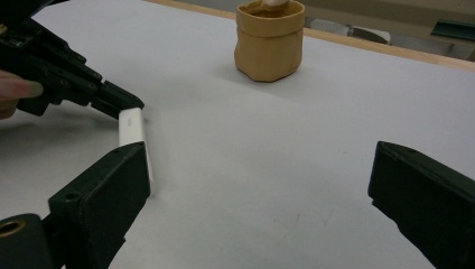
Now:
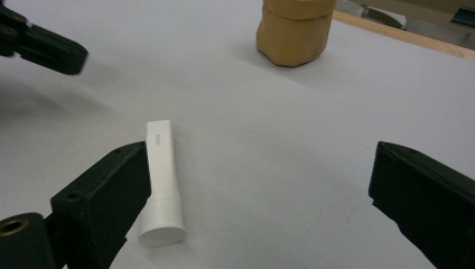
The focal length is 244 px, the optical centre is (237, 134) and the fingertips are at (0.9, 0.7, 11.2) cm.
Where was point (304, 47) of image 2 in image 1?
[279, 63]
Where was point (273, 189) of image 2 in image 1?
[251, 198]
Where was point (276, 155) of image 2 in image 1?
[254, 165]
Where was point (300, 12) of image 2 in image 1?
[270, 30]
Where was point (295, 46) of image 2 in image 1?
[269, 62]
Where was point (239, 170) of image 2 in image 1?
[217, 182]
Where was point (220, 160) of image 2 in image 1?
[198, 173]
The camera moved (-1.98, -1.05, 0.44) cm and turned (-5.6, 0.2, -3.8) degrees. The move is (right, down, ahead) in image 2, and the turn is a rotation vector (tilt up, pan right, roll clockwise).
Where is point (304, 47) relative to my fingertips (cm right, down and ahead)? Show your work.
Match in image 1: (279, 63)
Lens distortion: small
With the camera's turn undone = (279, 63) rotated by (5.6, -0.2, 3.8) degrees = (285, 39)
Shift in x = 285 - 304 = -19 px
Pixels from centre = 285 - 237 = 48 px
Depth = (focal length × move right - pixels from centre × move ahead) / shift = (244 × (-1.98) - 48 × 0.44) / (-19) = (-483.12 - 21.12) / (-19) = -504.24 / (-19) = 26.5 cm
Right of the camera = (x - centre x) × depth / focal length = (304 - 237) × 26.5 / 244 = 7.3 cm
Down from the camera = (y - centre y) × depth / focal length = (47 - 134) × 26.5 / 244 = -9.4 cm
Offset = (right, down, depth) - fingertips = (7.3, -9.4, 26.5) - (0.9, 0.7, 11.2) = (6.4, -10.1, 15.3) cm
Between the fingers? no
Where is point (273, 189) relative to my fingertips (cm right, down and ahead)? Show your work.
Match in image 1: (251, 198)
Lens distortion: small
With the camera's turn undone = (251, 198) rotated by (5.6, -0.2, 3.8) degrees = (246, 174)
Shift in x = 246 - 273 = -27 px
Pixels from centre = 246 - 237 = 9 px
Depth = (focal length × move right - pixels from centre × move ahead) / shift = (244 × (-1.98) - 9 × 0.44) / (-27) = (-483.12 - 3.96) / (-27) = -487.08 / (-27) = 18.0 cm
Right of the camera = (x - centre x) × depth / focal length = (273 - 237) × 18.0 / 244 = 2.7 cm
Down from the camera = (y - centre y) × depth / focal length = (189 - 134) × 18.0 / 244 = 4.1 cm
Offset = (right, down, depth) - fingertips = (2.7, 4.1, 18.0) - (0.9, 0.7, 11.2) = (1.8, 3.4, 6.8) cm
Between the fingers? no
